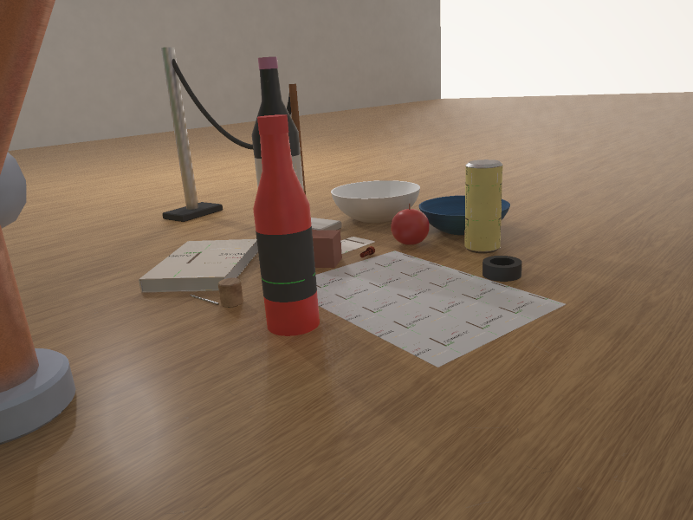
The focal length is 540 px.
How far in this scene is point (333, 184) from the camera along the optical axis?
1426 mm

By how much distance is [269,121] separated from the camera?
0.528 m

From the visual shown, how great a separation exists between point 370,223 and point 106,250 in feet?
1.573

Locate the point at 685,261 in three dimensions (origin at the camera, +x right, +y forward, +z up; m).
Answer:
(0.460, 0.727, -0.002)

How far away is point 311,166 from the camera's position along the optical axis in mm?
1740

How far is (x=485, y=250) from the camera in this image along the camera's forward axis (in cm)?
80.4

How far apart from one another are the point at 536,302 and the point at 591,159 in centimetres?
109.4

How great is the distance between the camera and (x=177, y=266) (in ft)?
2.549

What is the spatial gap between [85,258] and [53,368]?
486mm

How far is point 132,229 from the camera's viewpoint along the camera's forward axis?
109.0 cm

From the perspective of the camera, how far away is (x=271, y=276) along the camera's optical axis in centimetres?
56.8

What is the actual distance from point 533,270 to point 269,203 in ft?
1.266

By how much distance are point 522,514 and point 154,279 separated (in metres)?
0.564

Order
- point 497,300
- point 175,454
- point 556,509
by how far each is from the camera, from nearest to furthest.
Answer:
point 556,509 < point 175,454 < point 497,300

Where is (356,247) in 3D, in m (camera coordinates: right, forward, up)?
(0.016, 0.876, 0.021)

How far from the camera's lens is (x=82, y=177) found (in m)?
1.836

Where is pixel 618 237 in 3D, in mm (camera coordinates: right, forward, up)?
(427, 841, 35)

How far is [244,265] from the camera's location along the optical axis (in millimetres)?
817

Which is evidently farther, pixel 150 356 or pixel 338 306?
pixel 338 306

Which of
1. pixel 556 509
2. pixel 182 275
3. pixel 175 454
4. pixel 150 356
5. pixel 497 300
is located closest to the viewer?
pixel 556 509

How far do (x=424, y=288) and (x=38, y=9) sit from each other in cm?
49.6

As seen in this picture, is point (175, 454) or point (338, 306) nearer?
point (175, 454)

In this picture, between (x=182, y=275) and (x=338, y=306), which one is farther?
(x=182, y=275)
